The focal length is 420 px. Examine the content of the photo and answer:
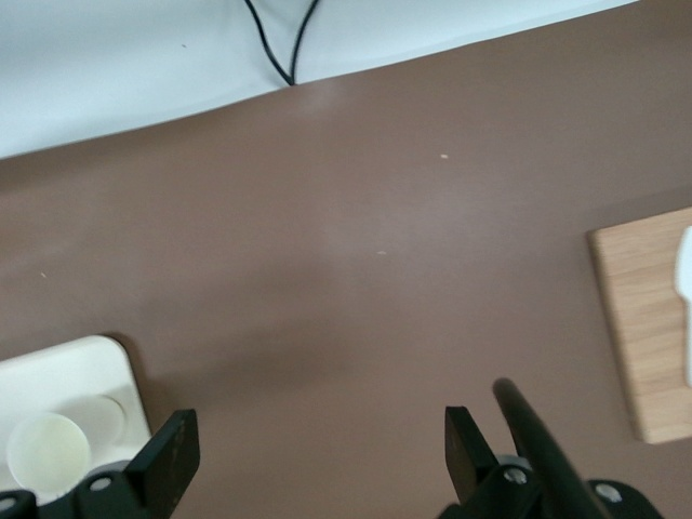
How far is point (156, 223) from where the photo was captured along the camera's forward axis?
46.8cm

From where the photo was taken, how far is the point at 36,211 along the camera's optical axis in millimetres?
471

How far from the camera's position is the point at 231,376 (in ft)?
1.532

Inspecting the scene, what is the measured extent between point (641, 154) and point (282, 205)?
1.314ft

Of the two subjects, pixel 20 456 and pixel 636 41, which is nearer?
pixel 20 456

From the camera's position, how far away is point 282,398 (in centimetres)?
46.6

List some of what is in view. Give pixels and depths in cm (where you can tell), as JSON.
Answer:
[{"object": "white knife", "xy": [687, 268]}, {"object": "cup", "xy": [48, 450], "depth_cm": 41.5}]

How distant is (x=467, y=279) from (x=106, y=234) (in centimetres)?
40.8

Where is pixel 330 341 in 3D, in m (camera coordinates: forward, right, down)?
(0.465, -0.020, 0.089)

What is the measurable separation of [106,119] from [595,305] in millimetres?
586

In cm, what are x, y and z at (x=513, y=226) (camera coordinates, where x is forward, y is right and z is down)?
(46.0, 18.1, -3.8)

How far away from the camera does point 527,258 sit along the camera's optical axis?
460mm

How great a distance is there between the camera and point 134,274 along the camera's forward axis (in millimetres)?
469

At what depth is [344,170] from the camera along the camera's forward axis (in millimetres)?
463

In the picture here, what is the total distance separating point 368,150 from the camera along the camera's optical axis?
18.22 inches

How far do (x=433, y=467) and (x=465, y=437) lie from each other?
0.386 metres

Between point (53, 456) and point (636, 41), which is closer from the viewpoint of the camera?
point (53, 456)
